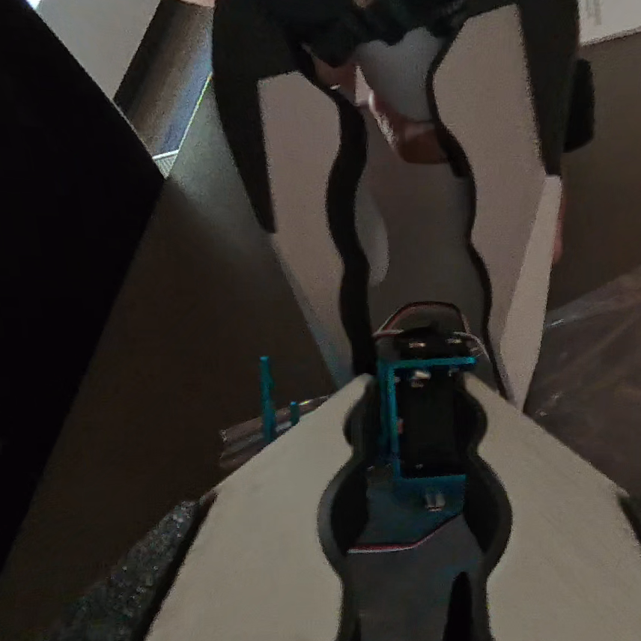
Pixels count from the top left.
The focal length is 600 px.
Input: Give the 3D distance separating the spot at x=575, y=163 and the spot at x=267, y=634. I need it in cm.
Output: 23.5
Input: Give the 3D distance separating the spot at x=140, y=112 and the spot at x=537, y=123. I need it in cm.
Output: 211.8
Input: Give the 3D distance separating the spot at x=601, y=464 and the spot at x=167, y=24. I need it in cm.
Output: 245.3
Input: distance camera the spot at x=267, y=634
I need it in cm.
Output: 6.9
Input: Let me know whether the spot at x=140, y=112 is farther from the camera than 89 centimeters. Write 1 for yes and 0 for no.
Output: 1
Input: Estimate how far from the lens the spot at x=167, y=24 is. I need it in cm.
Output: 235.8
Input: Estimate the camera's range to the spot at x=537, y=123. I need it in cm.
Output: 15.4
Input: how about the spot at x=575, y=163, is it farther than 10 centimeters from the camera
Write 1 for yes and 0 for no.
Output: 1
